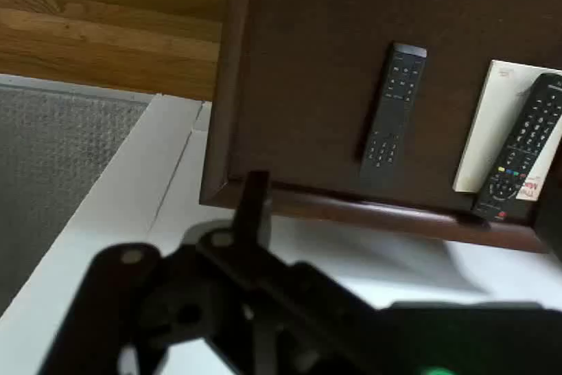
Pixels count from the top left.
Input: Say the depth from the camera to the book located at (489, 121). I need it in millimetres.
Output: The camera is 662 mm from the book located at (489, 121).
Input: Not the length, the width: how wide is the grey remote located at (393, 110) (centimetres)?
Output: The grey remote located at (393, 110): about 4.8 cm.
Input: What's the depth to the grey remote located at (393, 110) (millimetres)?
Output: Around 635 mm.
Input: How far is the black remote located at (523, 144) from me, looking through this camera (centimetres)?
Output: It's roughly 65.0 cm from the lens.
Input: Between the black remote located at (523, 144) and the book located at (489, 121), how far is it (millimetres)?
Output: Looks like 51 mm.
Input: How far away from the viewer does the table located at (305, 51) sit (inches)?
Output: I'd estimate 24.3 in.
